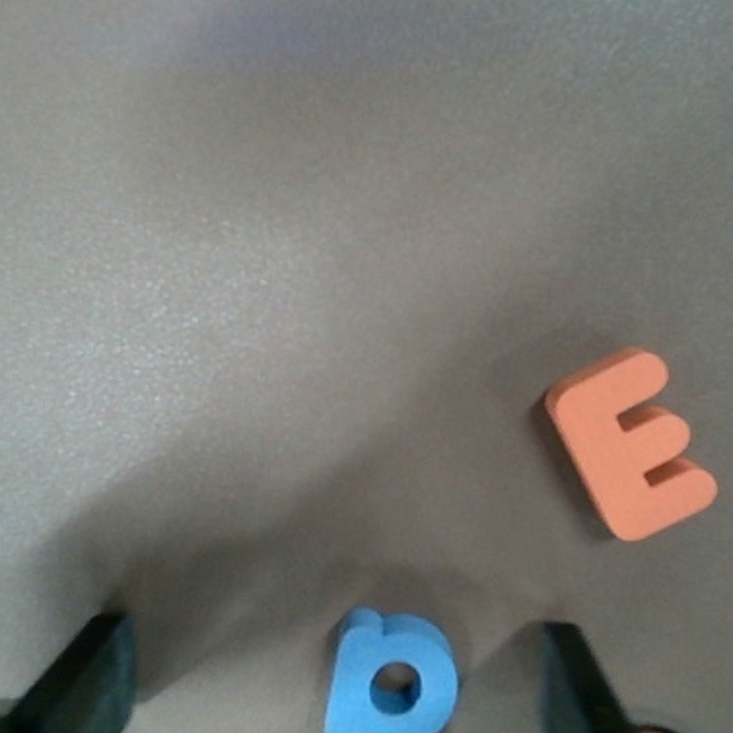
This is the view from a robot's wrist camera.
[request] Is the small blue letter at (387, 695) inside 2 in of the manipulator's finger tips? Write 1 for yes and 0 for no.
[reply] 1
